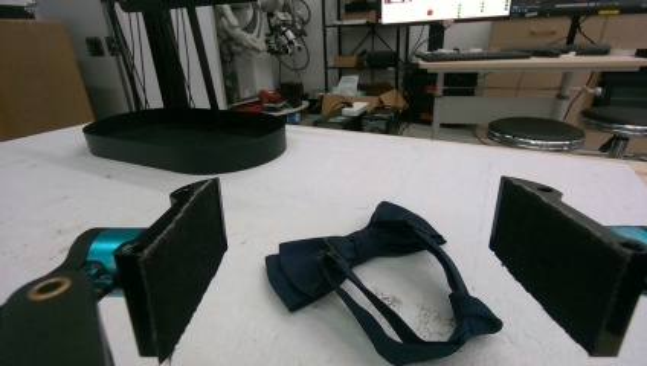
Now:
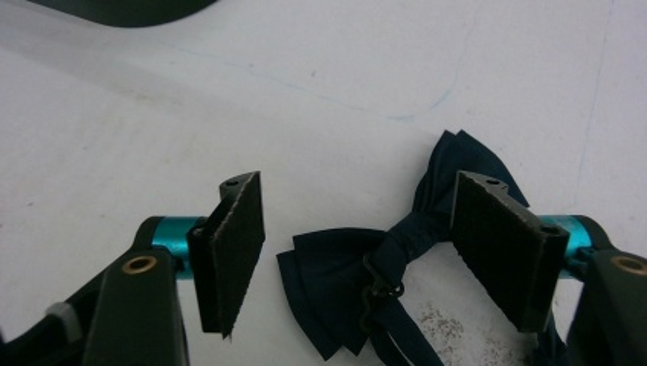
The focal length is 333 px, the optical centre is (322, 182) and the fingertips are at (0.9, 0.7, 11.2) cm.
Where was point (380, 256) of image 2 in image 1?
[336, 241]
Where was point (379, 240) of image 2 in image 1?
[338, 238]
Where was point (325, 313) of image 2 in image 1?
[296, 280]
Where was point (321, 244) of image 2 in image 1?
[299, 246]
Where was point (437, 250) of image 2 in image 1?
[381, 262]
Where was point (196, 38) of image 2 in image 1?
[238, 178]
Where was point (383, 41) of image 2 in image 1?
[352, 181]
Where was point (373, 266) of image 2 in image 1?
[330, 243]
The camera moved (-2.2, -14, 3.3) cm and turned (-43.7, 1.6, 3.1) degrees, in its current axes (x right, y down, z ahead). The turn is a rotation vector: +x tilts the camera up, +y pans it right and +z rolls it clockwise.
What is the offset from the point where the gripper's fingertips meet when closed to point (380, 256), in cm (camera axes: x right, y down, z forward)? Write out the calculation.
Same point in image 1: (336, 241)
Lens distortion: small
Without the rotation = (336, 241) rotated by (43.7, -1.6, -3.1) degrees = (324, -40)
Disparity in y = -40 − 256 = -296 px
Pixels from centre = -40 − 182 = -222 px
Depth = (focal length × move down − pixels from centre × move ahead) / disparity = (333 × (-14) − (-222) × 3.3) / (-296) = (-4662 − (-732.6)) / (-296) = -3929.4 / (-296) = 13.3 cm
Right of the camera = (x − centre x) × depth / focal length = (380 − 322) × 13.3 / 333 = 2.3 cm
Down from the camera = (y − centre y) × depth / focal length = (256 − 182) × 13.3 / 333 = 3.0 cm
Offset = (right, down, depth) − fingertips = (2.3, 3.0, 13.3) − (0.9, 0.7, 11.2) = (1.4, 2.3, 2.1) cm
Between the fingers? no
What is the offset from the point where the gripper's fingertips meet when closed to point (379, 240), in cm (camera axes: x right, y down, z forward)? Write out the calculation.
Same point in image 1: (338, 238)
Lens distortion: small
Without the rotation = (338, 238) rotated by (43.7, -1.6, -3.1) degrees = (326, -45)
Disparity in y = -45 − 240 = -285 px
Pixels from centre = -45 − 182 = -227 px
Depth = (focal length × move down − pixels from centre × move ahead) / disparity = (333 × (-14) − (-227) × 3.3) / (-285) = (-4662 − (-749.1)) / (-285) = -3912.9 / (-285) = 13.7 cm
Right of the camera = (x − centre x) × depth / focal length = (379 − 322) × 13.7 / 333 = 2.3 cm
Down from the camera = (y − centre y) × depth / focal length = (240 − 182) × 13.7 / 333 = 2.4 cm
Offset = (right, down, depth) − fingertips = (2.3, 2.4, 13.7) − (0.9, 0.7, 11.2) = (1.4, 1.7, 2.5) cm
Between the fingers? no
